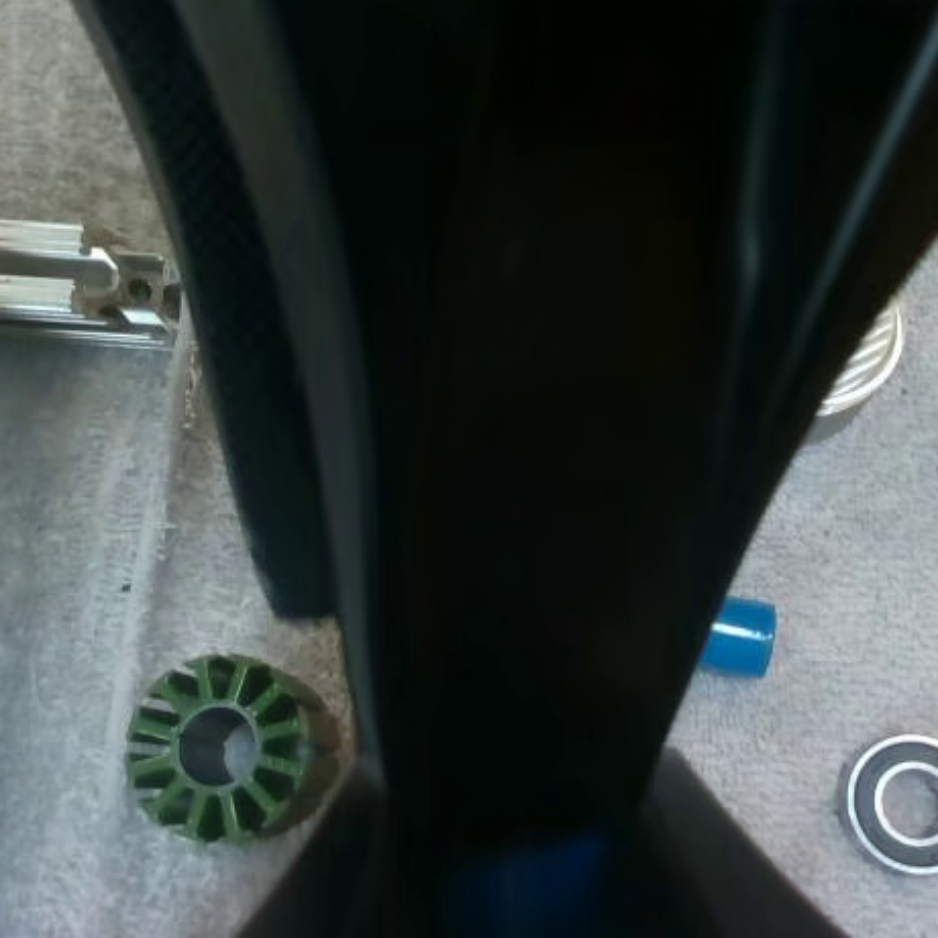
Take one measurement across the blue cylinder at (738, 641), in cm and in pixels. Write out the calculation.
Actual span ≈ 1.7 cm
Opposite edges: (733, 673), (747, 599)
Apparent span = √((747 − 733)² + (673 − 599)²) = 75 px
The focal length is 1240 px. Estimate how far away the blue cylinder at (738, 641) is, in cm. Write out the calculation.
Depth = focal length × actual span ÷ apparent span = 1240 × 1.7 ÷ 75 = 28.1 cm
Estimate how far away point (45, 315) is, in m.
0.30
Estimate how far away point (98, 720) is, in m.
0.29
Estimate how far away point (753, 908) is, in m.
0.07
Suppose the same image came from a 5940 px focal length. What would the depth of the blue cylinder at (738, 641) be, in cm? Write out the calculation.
Depth = focal length × actual span ÷ apparent span = 5940 × 1.7 ÷ 75 = 134.6 cm
